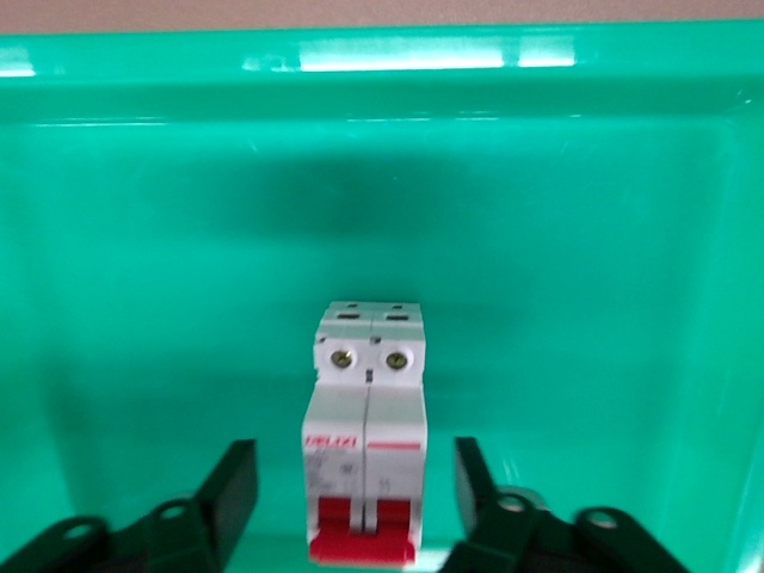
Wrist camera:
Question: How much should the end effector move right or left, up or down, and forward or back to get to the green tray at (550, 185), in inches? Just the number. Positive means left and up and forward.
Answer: (-2.9, 3.8, 0.7)

